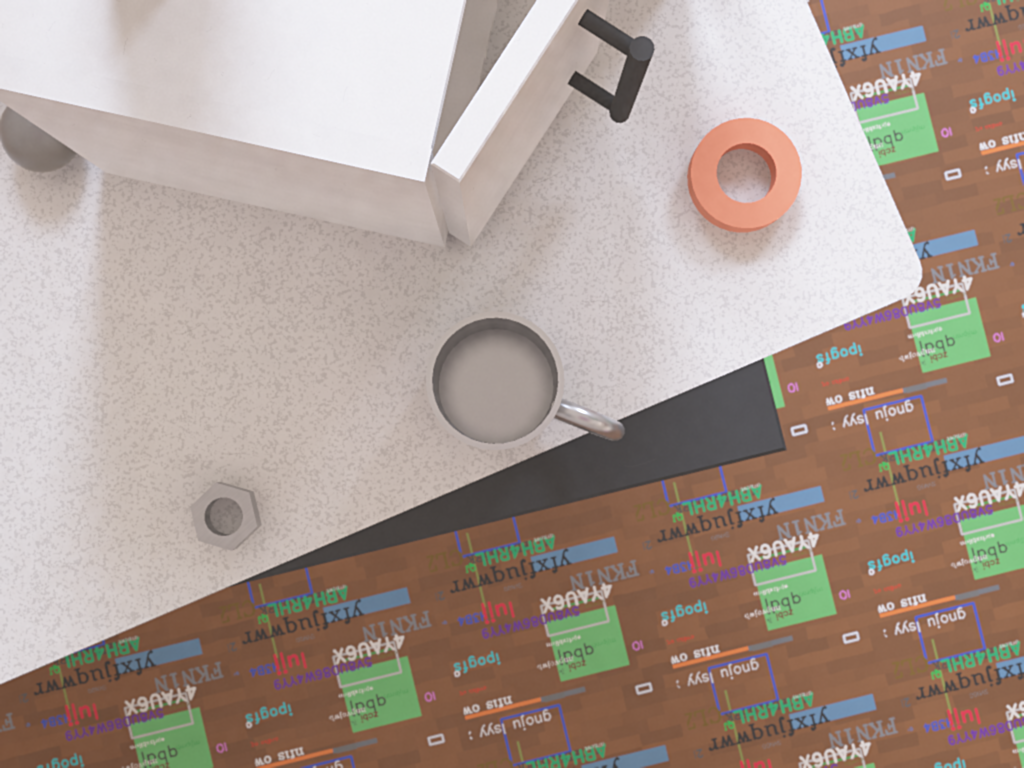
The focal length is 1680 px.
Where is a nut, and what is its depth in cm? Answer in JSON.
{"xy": [206, 525], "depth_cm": 88.8}
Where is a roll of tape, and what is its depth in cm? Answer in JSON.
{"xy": [764, 146], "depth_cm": 89.4}
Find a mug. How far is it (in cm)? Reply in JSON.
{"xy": [503, 384], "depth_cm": 90.4}
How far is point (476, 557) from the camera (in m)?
1.596
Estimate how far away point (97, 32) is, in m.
0.682
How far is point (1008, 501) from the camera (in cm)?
160.0
